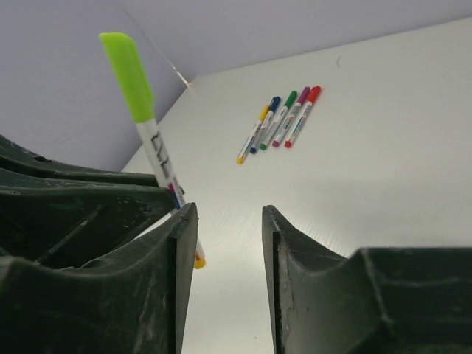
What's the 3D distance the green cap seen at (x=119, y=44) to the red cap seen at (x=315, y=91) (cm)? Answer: Roughly 44.0 centimetres.
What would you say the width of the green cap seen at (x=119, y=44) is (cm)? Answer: Roughly 1.3 centimetres.
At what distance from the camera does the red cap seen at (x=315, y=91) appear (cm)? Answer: Roughly 51.8 centimetres.
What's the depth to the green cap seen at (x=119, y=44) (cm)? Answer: Roughly 13.0 centimetres.
